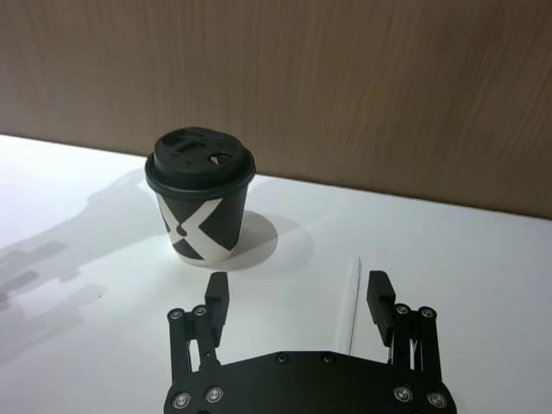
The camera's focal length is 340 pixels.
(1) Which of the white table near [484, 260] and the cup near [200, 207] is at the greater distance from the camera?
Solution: The white table
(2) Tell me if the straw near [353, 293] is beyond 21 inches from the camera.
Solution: Nope
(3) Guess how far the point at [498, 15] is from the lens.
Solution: 12.1 inches
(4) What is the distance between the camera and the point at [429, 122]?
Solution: 14.9 inches
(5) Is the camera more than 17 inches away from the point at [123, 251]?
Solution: Nope
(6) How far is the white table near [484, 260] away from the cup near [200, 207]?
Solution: 11.7 inches
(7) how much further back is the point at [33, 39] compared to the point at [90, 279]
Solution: 4.0 inches
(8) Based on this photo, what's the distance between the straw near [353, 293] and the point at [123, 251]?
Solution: 8.7 inches
